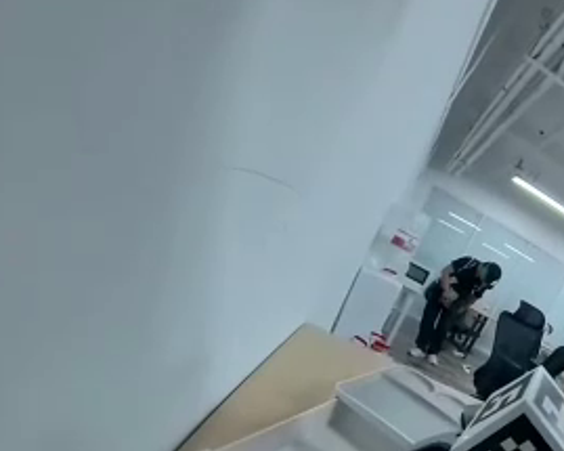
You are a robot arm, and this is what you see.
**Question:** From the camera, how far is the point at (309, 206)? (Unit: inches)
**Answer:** 18.9

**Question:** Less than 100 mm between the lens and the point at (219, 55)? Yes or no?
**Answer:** No

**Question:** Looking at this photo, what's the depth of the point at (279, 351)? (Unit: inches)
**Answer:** 25.5

